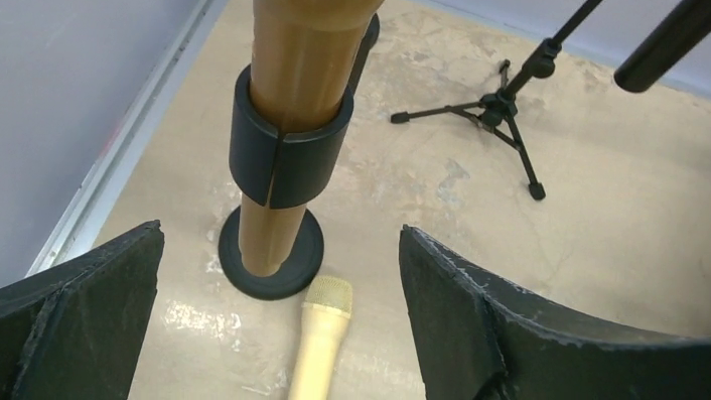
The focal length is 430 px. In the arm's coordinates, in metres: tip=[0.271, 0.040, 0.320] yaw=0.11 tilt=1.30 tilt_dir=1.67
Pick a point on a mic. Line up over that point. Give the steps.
Mic: at (697, 14)
Spot straight below the gripper: (268, 326)
Offset right in the image ≈ 0.341 m
Offset up in the image ≈ 0.223 m
Image right, in the arm's axes = (cos(yaw), sin(yaw)) = (cos(0.11), sin(0.11)) = (0.994, 0.110)
Image up, in the arm's axes = (-sin(yaw), cos(yaw)) = (-0.110, 0.994)
Move = offset right · image right + offset up · image up = 0.341 · (0.994, 0.110) + 0.223 · (-0.110, 0.994) = (0.314, 0.259) m
Goal = tip + move = (0.271, 0.040) + (0.314, 0.259) = (0.585, 0.299) m
Distance to move = √(0.314² + 0.259²) = 0.407 m
Lined up already (within 0.02 m)? 0.407 ≥ 0.02, so no
